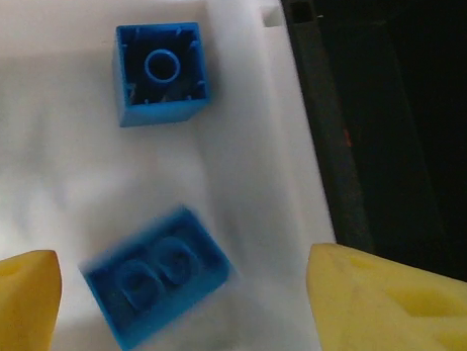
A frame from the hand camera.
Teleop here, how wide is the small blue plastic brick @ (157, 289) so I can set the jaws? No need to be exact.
3 centimeters
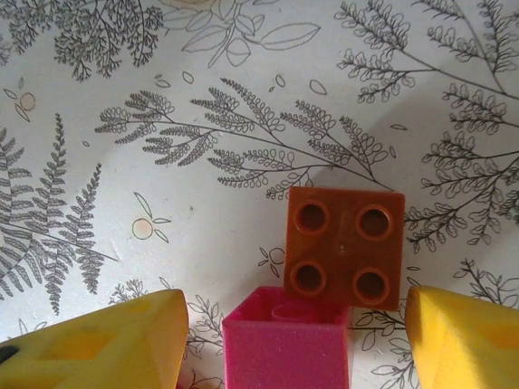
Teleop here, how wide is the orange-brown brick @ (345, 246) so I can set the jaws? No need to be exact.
3 centimeters
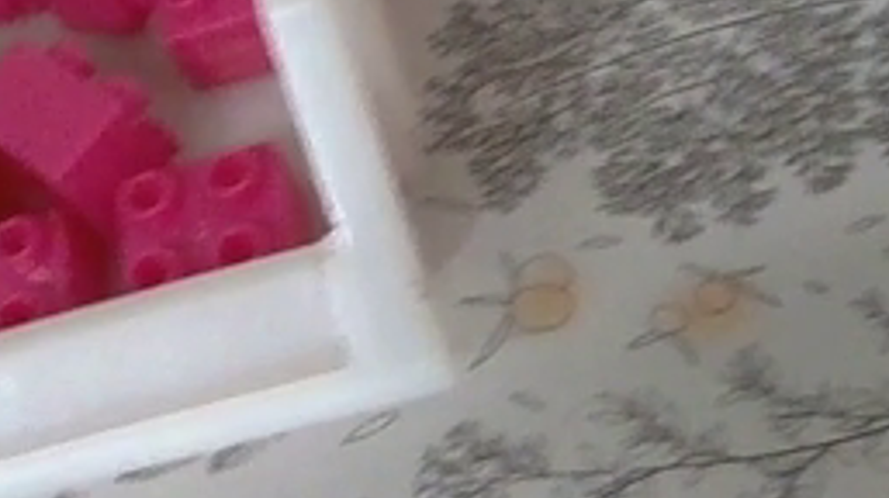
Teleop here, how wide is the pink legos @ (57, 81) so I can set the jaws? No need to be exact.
3 centimeters
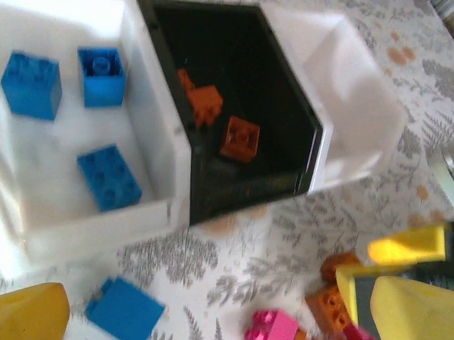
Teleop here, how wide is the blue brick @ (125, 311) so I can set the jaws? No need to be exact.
4 centimeters
